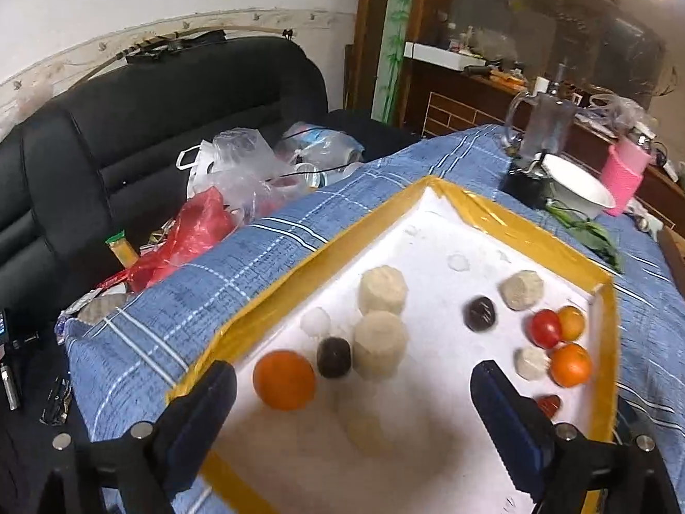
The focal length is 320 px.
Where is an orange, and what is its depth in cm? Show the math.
Position in the image: (284, 375)
Edges: (252, 380), (315, 380)
Size in the image = 315 - 252 = 63 px
Real size ≈ 3.4 cm
Depth = focal length · real size / size in the image = 320 · 3.4 / 63 = 17.3 cm
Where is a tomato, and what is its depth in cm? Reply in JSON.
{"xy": [543, 329], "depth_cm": 21.5}
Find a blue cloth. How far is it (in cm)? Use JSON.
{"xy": [157, 333], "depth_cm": 17.9}
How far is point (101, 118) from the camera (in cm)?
53.4
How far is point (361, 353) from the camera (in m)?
0.18
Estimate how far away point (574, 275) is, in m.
0.27
